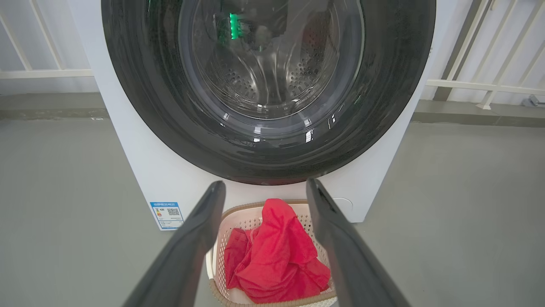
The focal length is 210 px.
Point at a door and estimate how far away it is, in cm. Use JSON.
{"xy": [268, 85], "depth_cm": 38.2}
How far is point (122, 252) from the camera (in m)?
0.514
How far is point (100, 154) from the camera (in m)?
0.799
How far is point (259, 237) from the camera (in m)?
0.428
